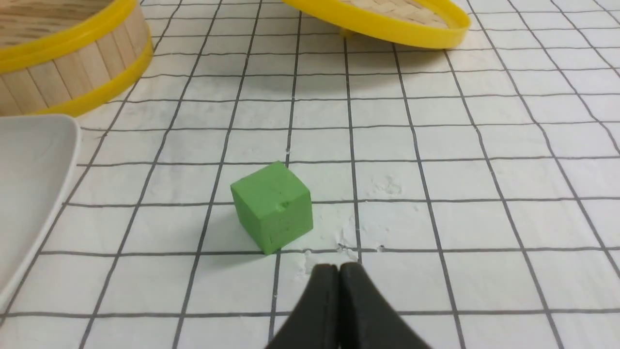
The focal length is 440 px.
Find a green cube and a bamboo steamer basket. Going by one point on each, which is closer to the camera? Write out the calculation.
Green cube: pixel (270, 193), depth ≈ 24.8 cm
Bamboo steamer basket: pixel (76, 46), depth ≈ 34.2 cm
Comparison: 24.8 < 34.2
Answer: green cube
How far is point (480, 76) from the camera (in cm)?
39.7
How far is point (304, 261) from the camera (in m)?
0.257
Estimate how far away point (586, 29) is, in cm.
45.3
